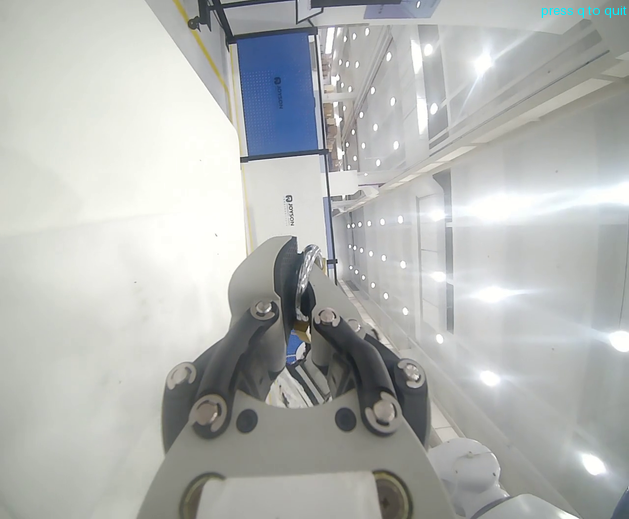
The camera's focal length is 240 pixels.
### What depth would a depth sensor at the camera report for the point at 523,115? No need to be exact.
2.6 metres

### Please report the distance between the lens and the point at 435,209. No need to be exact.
5.0 metres

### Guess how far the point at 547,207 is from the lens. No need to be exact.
2.7 metres

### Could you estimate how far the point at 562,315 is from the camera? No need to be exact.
2.6 metres

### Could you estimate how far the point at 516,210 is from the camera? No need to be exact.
3.1 metres

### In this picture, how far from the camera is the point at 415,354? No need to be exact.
5.9 metres

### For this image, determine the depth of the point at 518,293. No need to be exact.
3.2 metres

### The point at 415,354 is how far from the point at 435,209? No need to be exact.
3.6 metres

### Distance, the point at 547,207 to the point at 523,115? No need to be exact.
1.2 metres

